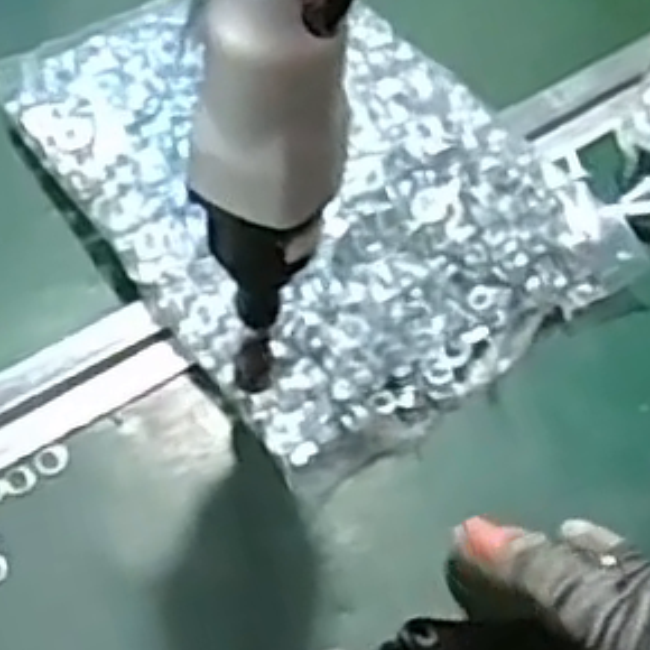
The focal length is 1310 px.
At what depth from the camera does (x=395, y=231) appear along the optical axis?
581 millimetres

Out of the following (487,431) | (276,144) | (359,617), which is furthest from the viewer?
(487,431)

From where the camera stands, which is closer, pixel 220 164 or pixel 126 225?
pixel 220 164

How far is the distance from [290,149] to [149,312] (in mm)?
175

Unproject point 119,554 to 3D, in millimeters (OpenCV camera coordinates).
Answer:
(-81, 91, 520)

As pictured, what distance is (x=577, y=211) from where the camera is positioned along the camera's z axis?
24.50 inches

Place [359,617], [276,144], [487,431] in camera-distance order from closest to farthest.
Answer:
[276,144] → [359,617] → [487,431]

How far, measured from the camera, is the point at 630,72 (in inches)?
26.61

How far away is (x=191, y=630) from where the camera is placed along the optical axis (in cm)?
50.4

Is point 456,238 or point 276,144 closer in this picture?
point 276,144

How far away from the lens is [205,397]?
56.1cm

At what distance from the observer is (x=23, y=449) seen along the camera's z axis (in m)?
0.54

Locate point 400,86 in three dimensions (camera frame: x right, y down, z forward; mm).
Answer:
(36, -115, 628)

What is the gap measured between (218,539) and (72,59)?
10.41 inches

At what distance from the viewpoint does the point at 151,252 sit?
1.899 ft

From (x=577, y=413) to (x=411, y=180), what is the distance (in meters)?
0.12

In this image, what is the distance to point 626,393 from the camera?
592 millimetres

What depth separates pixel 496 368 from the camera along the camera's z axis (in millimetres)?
585

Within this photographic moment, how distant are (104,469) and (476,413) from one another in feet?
0.53

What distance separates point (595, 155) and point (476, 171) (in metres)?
0.08

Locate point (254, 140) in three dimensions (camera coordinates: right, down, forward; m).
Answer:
(-0.023, -0.059, 0.418)

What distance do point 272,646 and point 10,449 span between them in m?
0.14

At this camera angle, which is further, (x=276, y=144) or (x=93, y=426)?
(x=93, y=426)
